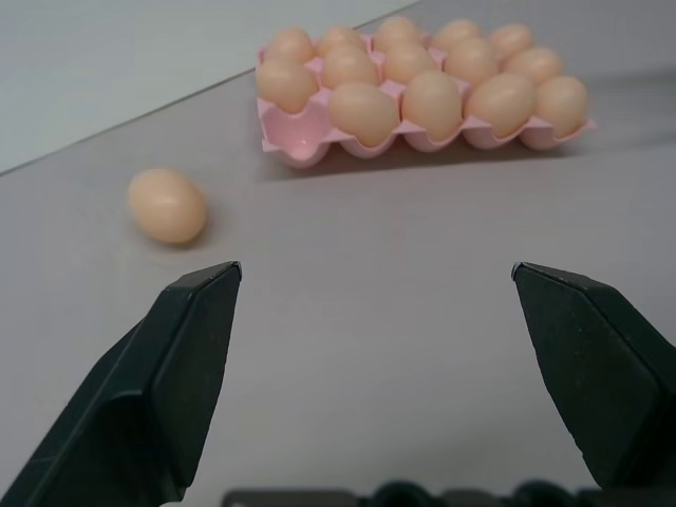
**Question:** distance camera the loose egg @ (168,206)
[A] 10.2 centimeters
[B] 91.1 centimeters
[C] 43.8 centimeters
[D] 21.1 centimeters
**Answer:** [D] 21.1 centimeters

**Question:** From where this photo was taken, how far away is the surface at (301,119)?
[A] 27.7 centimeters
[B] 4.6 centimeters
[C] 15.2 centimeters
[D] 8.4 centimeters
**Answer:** [A] 27.7 centimeters

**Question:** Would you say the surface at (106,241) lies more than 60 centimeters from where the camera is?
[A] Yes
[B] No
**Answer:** [B] No

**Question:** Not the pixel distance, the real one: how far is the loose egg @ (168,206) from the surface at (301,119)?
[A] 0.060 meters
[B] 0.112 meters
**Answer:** [B] 0.112 meters

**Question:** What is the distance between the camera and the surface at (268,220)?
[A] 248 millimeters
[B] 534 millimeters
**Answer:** [A] 248 millimeters

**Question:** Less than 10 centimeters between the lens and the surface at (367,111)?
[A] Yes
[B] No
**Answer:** [B] No

